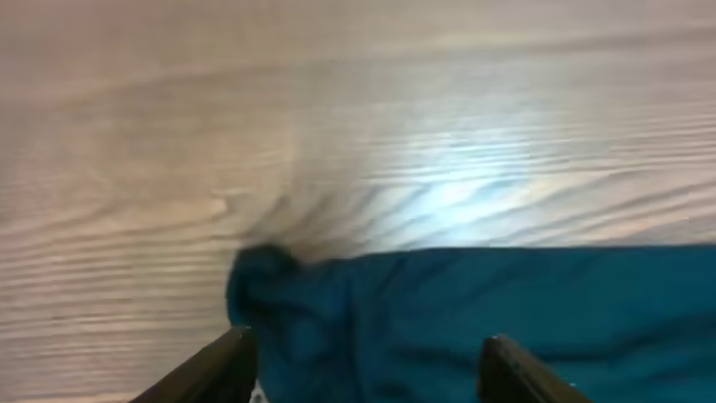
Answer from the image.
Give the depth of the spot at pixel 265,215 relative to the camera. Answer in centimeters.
26.8
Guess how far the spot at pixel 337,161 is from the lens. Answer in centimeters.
26.8
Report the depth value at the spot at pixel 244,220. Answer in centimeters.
26.9
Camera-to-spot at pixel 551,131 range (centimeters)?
26.2
